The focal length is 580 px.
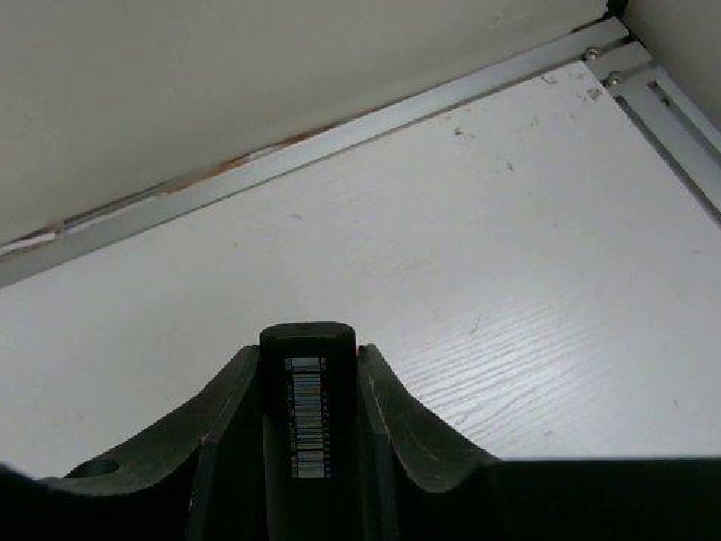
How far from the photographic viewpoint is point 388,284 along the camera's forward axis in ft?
1.208

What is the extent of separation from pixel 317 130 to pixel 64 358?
244 millimetres

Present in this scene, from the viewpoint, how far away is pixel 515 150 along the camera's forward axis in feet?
1.332

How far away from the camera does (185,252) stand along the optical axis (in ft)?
1.277

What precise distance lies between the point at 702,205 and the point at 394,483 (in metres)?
0.407

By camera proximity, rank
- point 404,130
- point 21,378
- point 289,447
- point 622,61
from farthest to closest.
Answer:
point 622,61 > point 404,130 > point 21,378 > point 289,447

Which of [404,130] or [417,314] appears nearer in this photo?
[417,314]

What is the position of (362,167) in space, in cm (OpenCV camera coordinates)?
(0.1, -7.2, 40.9)

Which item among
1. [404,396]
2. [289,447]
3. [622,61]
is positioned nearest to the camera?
[404,396]

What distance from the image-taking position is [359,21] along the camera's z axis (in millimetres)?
392

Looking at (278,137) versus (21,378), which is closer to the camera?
(21,378)

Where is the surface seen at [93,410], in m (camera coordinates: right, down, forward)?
(-0.165, 0.087, 0.345)

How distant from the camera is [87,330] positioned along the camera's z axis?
369mm

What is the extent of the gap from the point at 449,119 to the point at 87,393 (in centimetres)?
30.8

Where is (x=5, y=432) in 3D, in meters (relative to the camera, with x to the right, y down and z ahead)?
(-0.221, 0.101, 0.342)

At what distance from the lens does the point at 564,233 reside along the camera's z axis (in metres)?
0.375

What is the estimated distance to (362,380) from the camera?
115 mm

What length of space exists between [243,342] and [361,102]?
21.2 cm

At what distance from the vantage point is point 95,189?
0.419 m

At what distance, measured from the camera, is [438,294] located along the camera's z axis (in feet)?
1.190

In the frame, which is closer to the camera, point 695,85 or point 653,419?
point 653,419

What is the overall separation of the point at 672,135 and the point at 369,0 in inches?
9.23

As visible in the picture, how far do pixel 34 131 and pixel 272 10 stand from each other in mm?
172
